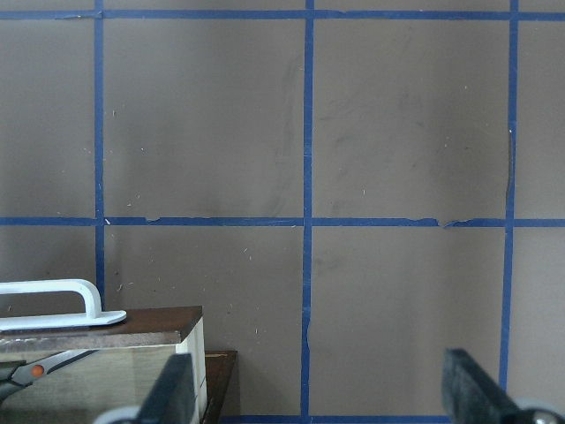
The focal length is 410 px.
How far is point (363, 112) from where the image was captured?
0.476m

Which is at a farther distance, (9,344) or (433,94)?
(433,94)

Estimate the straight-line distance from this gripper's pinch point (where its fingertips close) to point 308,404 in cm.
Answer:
37.5

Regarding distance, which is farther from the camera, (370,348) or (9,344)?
(370,348)

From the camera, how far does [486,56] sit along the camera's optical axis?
0.473 m

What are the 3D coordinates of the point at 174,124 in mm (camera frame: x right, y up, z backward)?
(-127, 103, -475)

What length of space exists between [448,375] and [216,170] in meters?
0.379

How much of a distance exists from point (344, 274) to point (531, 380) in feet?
0.855

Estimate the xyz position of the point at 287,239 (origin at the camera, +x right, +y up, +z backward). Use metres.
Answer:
(0.004, -0.031, -0.483)

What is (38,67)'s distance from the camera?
0.471 metres

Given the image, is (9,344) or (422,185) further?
(422,185)

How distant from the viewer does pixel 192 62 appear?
1.548 feet

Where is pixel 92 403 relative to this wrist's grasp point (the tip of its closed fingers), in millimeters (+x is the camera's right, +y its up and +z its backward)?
(-181, -110, -200)

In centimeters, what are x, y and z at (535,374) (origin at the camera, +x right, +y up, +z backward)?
(30.4, -19.5, -49.2)

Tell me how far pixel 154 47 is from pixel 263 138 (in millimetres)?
163

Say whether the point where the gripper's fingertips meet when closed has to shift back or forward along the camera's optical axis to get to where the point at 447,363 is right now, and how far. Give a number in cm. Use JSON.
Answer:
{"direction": "back", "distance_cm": 2.0}

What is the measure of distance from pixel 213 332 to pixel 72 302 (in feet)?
0.557

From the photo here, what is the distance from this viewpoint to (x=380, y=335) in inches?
19.26

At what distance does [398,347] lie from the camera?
19.29 inches

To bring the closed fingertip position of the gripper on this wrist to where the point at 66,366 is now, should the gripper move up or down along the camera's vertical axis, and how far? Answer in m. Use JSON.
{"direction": "down", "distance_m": 0.077}

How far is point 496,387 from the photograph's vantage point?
118mm

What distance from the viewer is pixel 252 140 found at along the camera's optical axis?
1.564 feet

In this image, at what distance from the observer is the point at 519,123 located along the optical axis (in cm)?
47.7

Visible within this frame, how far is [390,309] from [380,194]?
13.7 cm

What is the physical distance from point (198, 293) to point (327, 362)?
17.5cm
